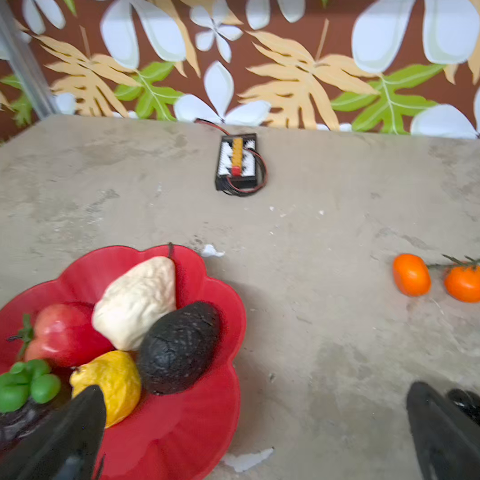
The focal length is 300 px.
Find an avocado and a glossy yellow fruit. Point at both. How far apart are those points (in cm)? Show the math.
Avocado: at (175, 355), depth ≈ 25.0 cm
Glossy yellow fruit: at (112, 372), depth ≈ 25.2 cm
Offset across the image ≈ 5.5 cm
Depth offset = 25.2 − 25.0 = 0.2 cm
Straight-line distance = √(offset across the image² + depth offset²) = √(5.5² + 0.2²) = 5.5 cm
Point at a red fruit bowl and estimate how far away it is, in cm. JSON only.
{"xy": [163, 449], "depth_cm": 24.4}
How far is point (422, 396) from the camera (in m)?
0.088
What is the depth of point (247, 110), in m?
0.655
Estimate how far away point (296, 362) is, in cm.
29.1
